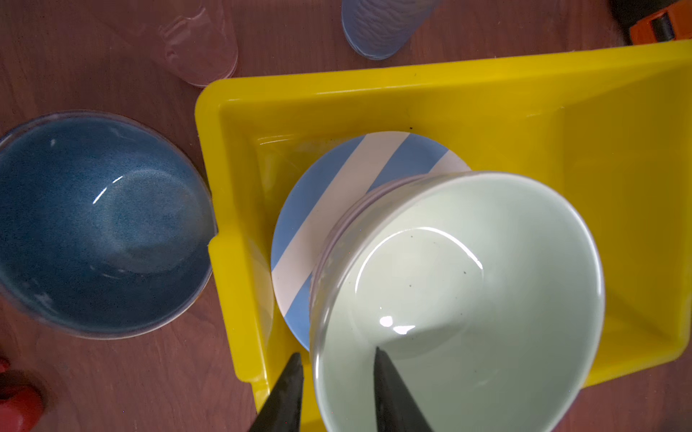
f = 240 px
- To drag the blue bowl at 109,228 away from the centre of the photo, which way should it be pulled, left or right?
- Left.
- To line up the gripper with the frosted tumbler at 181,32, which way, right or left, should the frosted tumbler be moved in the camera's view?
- Right.
